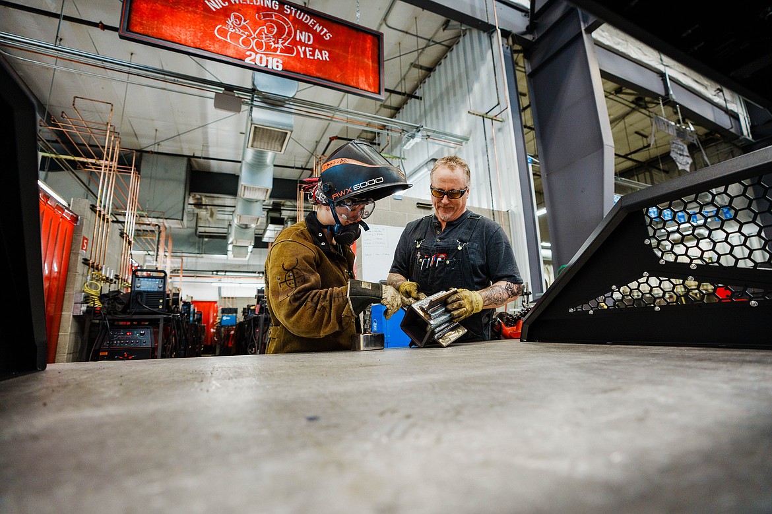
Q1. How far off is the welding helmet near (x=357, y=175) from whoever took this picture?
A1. about 1.73m

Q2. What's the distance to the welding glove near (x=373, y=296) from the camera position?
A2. about 1.60m

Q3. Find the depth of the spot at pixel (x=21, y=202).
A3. about 0.92m

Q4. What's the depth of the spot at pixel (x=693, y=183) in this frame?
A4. about 1.18m

